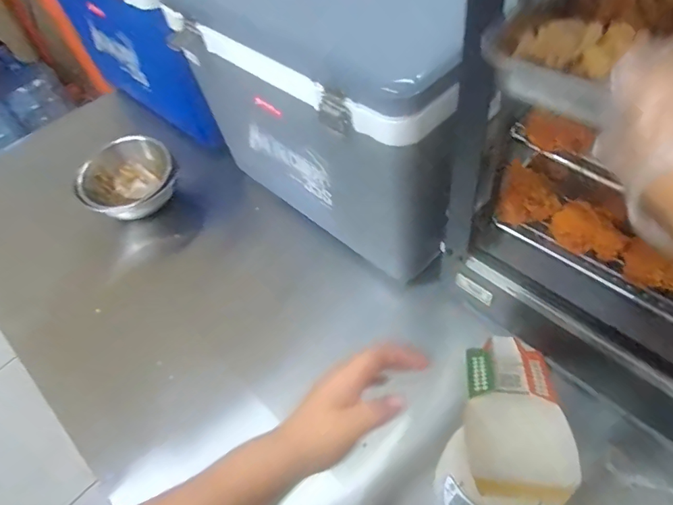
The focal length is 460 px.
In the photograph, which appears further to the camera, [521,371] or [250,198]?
[250,198]

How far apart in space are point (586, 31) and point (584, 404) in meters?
0.609

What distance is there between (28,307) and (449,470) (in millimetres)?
1197

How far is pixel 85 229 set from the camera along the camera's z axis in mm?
1264

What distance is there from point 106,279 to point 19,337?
300 mm

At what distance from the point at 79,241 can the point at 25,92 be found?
61.60 inches

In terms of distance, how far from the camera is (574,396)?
0.766 m

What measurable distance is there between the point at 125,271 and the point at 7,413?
1.045 m

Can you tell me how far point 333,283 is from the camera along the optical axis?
1.224 meters

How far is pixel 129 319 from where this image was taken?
133.1 cm

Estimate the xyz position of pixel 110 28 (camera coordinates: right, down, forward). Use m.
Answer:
(-0.481, -0.481, 1.032)

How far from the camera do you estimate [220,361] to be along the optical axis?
1345mm

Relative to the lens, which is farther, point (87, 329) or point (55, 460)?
point (55, 460)

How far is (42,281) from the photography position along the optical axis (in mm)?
1263

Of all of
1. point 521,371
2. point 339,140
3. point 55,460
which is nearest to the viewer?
point 521,371

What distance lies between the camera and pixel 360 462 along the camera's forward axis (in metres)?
0.981

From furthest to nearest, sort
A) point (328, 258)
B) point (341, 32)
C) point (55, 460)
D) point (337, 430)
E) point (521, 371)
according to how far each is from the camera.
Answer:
point (55, 460)
point (328, 258)
point (341, 32)
point (521, 371)
point (337, 430)

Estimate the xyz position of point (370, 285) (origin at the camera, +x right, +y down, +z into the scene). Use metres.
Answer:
(0.088, 0.084, 1.161)

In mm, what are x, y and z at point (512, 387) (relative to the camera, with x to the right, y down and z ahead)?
(229, 176, 590)

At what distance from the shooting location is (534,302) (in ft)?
1.994

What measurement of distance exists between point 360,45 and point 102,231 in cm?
82.8

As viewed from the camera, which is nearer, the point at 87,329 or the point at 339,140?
the point at 339,140

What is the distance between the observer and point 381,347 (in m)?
0.356
